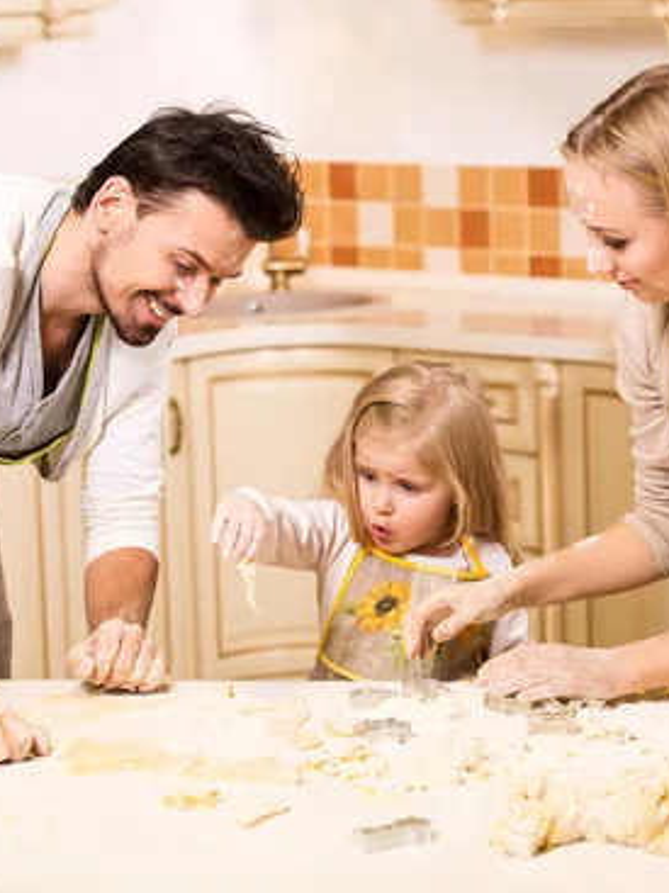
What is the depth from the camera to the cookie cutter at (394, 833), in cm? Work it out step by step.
Edge pixels: (356, 841), (433, 826)
True size parallel to the image plane: about 6.7 cm
Size in the image = sqrt((433 - 356)^2 + (841 - 826)^2) = 78 px
Focal length: about 2260 px
Depth = focal length * true size / size in the image = 2260 * 6.7 / 78 = 194.1 cm
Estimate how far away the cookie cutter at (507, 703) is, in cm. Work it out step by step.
Edge pixels: (483, 698), (537, 704)
True size parallel to the image plane: about 5.6 cm
Size in the image = sqrt((537 - 483)^2 + (704 - 698)^2) = 54 px
Depth = focal length * true size / size in the image = 2260 * 5.6 / 54 = 234.4 cm
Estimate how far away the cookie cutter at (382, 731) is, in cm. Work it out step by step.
Edge pixels: (355, 727), (411, 732)
True size parallel to the image plane: about 5.5 cm
Size in the image = sqrt((411 - 355)^2 + (732 - 727)^2) = 56 px
Depth = focal length * true size / size in the image = 2260 * 5.5 / 56 = 222.0 cm
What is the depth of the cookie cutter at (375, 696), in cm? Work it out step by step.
Edge pixels: (347, 698), (397, 694)
True size parallel to the image plane: about 5.1 cm
Size in the image = sqrt((397 - 347)^2 + (698 - 694)^2) = 50 px
Depth = focal length * true size / size in the image = 2260 * 5.1 / 50 = 230.5 cm
